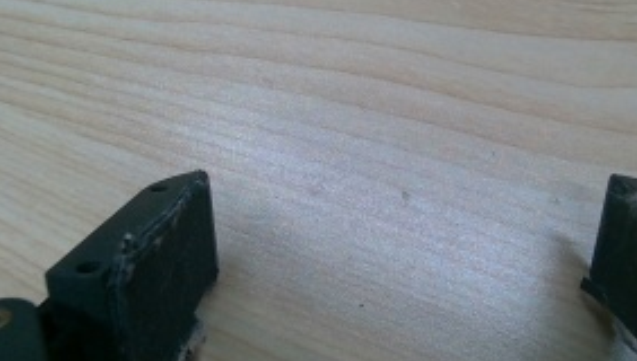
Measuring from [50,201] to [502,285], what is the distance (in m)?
0.098

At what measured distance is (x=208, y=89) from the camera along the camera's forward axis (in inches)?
4.90

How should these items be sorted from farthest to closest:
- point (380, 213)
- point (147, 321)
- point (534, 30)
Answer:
1. point (534, 30)
2. point (380, 213)
3. point (147, 321)

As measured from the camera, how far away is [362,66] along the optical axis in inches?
4.89

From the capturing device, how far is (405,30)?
12.9cm

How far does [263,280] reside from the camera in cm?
10.0

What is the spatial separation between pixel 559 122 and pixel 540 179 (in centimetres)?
1.7

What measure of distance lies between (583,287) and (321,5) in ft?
0.317

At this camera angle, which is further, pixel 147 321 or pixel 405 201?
pixel 405 201

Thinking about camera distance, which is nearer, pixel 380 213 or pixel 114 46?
pixel 380 213

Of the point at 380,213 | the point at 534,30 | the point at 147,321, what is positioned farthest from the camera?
the point at 534,30

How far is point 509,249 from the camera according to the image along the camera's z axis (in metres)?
0.099

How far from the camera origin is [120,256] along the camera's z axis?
0.213 feet

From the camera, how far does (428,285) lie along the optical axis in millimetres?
97

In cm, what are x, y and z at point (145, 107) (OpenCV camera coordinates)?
(-4.2, -1.8, 12.3)

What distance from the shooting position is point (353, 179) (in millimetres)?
109

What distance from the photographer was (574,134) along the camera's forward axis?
11.0 cm

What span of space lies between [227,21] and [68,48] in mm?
41

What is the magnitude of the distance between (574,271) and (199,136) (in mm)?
88

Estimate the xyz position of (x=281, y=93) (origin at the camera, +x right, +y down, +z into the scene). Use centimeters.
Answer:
(-0.9, -2.1, 12.2)

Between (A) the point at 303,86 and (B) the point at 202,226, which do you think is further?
(A) the point at 303,86

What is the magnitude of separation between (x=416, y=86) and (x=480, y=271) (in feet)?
0.159

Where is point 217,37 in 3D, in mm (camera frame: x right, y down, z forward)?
(-26, -38, 132)
